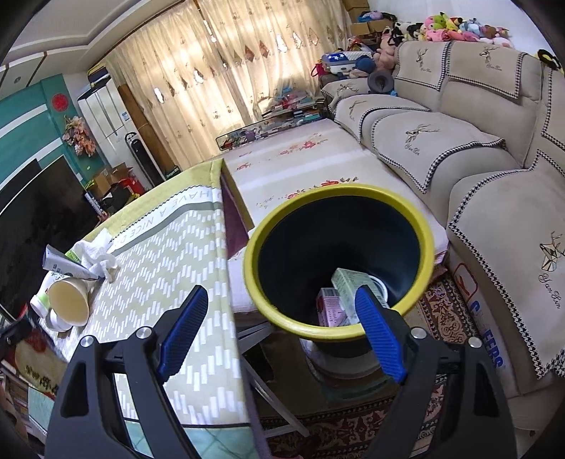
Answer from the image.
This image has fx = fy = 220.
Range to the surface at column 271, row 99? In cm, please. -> around 234.5 centimetres
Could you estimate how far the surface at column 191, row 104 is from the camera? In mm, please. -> around 2219 millimetres
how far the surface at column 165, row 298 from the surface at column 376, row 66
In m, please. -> around 2.235 metres
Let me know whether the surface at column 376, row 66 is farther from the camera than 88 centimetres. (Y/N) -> Y
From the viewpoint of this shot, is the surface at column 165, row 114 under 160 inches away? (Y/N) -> Y
